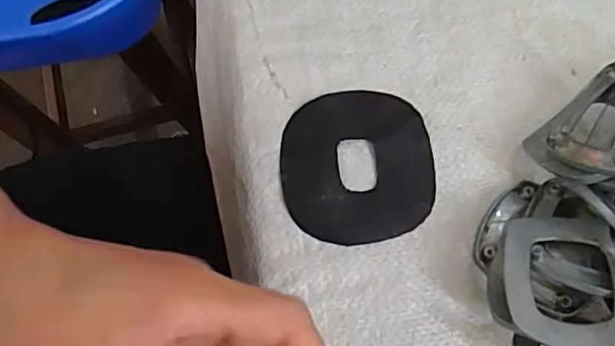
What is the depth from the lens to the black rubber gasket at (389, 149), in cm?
29.0
